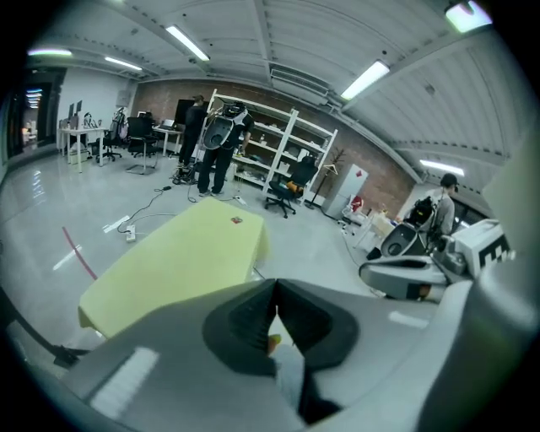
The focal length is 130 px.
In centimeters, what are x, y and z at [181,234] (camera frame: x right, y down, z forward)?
(-45.7, 9.0, 54.6)

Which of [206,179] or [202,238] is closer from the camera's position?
[202,238]

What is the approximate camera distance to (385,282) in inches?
4.05

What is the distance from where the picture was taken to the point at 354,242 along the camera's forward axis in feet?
8.034

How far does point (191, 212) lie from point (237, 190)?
6.047ft

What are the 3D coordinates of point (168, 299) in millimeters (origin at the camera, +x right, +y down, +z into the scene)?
(-342, 271, 294)

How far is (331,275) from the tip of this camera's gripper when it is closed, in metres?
1.533

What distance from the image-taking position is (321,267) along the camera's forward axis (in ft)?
4.609

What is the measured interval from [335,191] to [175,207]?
3.384 meters

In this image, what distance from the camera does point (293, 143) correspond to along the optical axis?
300.5cm

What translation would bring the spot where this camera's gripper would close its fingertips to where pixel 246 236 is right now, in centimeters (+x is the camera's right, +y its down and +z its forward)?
(-17.1, 6.9, 62.9)

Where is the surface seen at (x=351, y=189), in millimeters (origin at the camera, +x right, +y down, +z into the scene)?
(1949, -676, 2902)

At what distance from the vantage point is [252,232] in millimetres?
794

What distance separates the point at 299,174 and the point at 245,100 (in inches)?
81.92

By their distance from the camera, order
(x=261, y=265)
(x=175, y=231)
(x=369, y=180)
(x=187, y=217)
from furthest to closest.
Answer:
(x=369, y=180)
(x=261, y=265)
(x=187, y=217)
(x=175, y=231)

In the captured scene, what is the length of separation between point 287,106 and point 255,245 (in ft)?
11.922

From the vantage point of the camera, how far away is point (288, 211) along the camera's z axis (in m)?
2.517

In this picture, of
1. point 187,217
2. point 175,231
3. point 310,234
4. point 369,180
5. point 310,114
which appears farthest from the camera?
point 369,180

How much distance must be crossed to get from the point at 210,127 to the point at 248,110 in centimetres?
211.3

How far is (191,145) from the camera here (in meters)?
2.182

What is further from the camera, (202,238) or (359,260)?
(359,260)

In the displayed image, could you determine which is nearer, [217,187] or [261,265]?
[261,265]

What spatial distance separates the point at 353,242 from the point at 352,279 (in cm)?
123.4

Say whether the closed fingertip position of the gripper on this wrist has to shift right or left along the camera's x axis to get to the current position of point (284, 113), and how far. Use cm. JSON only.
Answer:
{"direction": "right", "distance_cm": 21.5}

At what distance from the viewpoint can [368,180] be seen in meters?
3.255

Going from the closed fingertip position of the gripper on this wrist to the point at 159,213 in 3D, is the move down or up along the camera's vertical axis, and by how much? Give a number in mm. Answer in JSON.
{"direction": "up", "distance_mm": 87}

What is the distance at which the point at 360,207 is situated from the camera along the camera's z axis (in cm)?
291.3
